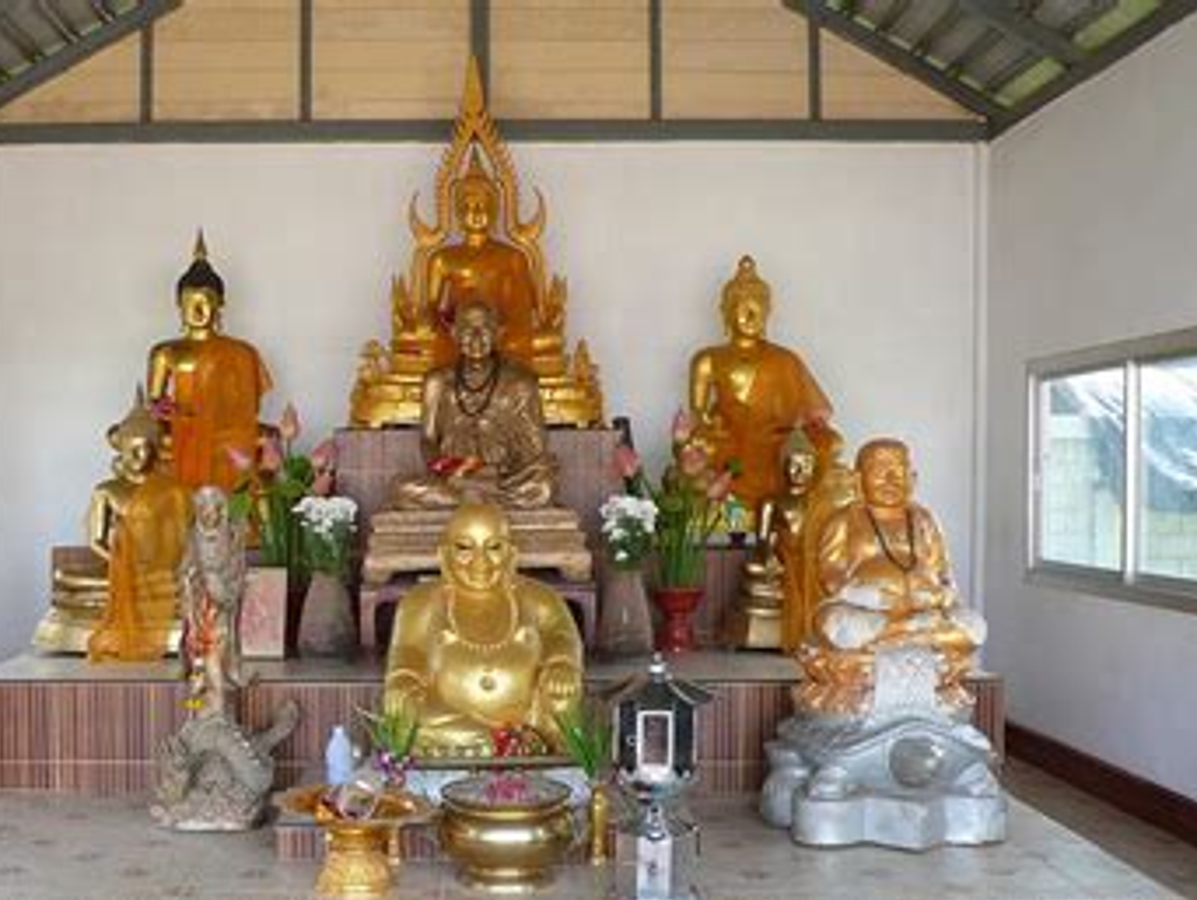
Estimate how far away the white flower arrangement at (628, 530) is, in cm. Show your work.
Edges: (625, 493), (625, 566)
Real span ≈ 33.4 cm
Span in the image = 566 - 493 = 73 px
Focal length ≈ 1520 px
Depth = focal length · real span / span in the image = 1520 · 33.4 / 73 = 695.5 cm
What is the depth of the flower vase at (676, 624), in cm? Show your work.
Edges: (677, 586), (677, 653)
Real span ≈ 32.4 cm
Span in the image = 653 - 586 = 67 px
Depth = focal length · real span / span in the image = 1520 · 32.4 / 67 = 735.0 cm
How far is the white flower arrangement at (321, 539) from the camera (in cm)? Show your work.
Edges: (325, 495), (325, 572)
Real span ≈ 35.2 cm
Span in the image = 572 - 495 = 77 px
Depth = focal length · real span / span in the image = 1520 · 35.2 / 77 = 694.9 cm
